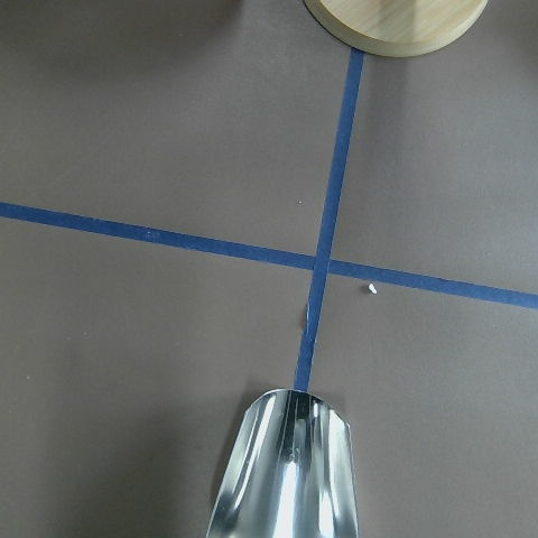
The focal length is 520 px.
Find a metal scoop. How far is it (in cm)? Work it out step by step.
Position in the image: (288, 481)
Edges: (229, 463), (351, 463)
Apparent size = 351 - 229 = 122 px
True size: about 8.2 cm
Distance from the camera = focal length * true size / apparent size = 520 * 8.2 / 122 = 35.0 cm
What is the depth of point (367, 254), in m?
0.367
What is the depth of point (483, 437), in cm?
36.5
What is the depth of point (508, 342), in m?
0.369
